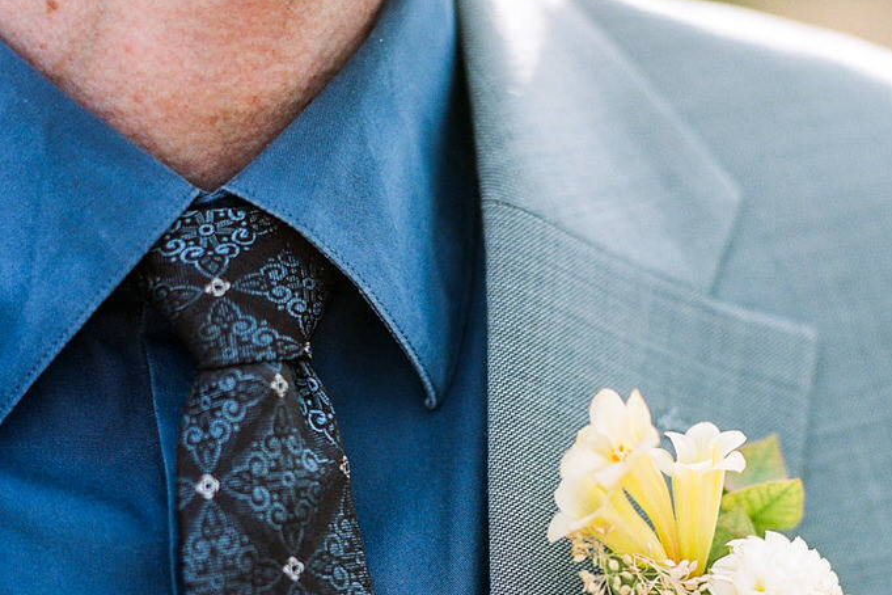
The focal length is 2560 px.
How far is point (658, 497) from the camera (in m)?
0.585
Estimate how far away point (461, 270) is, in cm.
64.9
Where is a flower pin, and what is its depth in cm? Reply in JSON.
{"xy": [683, 594], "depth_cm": 58.4}
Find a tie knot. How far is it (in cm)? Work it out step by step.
Location: (236, 285)
Edge pixels: (147, 253), (318, 315)
Size in pixels = √((318 - 147)² + (315 - 253)²) = 182 px
Physical size ≈ 4.3 cm
Distance from the camera = focal length × physical size / size in pixels = 2560 × 4.3 / 182 = 60.5 cm
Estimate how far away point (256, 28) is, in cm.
62.7
